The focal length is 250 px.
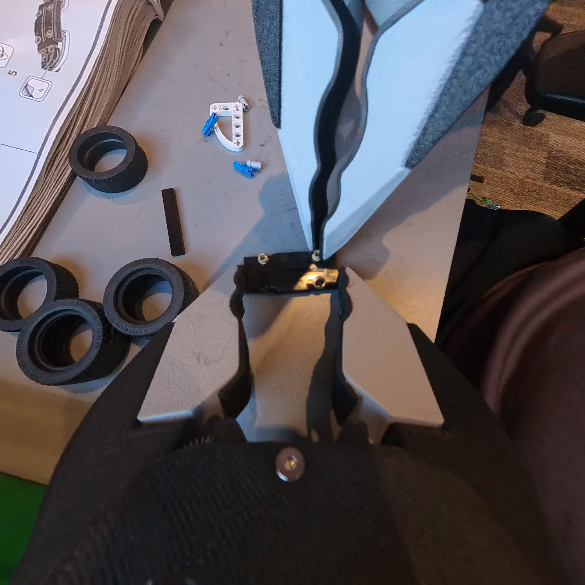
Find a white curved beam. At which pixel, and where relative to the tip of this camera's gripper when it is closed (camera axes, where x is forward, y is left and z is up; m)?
[231, 126], offset (0.028, 0.045, 0.107)

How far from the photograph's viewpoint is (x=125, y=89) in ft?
0.611

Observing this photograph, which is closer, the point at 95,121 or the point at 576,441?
the point at 576,441

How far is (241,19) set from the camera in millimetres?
205

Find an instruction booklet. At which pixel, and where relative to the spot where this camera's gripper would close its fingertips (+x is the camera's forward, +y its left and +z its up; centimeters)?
[47,63], offset (0.8, 16.0, 13.5)

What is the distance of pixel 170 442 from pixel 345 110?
22.2 cm

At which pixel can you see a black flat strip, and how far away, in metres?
(173,221), 0.158 metres

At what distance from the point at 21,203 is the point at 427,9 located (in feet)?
0.709

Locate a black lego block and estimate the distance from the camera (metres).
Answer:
(278, 274), 0.146 metres

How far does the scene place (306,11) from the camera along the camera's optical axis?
0.084 m

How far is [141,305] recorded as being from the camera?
146 mm

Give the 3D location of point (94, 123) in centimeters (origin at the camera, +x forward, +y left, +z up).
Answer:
(17.1, 13.8, 11.8)

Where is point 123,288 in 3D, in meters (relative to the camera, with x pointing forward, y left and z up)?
(0.129, 0.089, 0.002)

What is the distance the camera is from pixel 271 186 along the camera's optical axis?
0.169 metres

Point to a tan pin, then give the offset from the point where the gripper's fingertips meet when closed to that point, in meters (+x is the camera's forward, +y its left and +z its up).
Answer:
[262, 258], offset (-0.005, 0.018, 0.006)

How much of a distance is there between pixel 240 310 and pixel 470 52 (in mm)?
112

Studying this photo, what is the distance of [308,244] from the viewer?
5.71 inches

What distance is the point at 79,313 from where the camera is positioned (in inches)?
5.00

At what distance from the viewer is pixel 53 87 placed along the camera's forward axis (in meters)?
0.158

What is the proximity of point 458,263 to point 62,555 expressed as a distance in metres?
0.299

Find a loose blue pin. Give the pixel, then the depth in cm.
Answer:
(243, 168), 16.5 cm

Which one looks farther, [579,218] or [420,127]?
[579,218]

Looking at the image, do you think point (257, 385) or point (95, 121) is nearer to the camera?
point (257, 385)
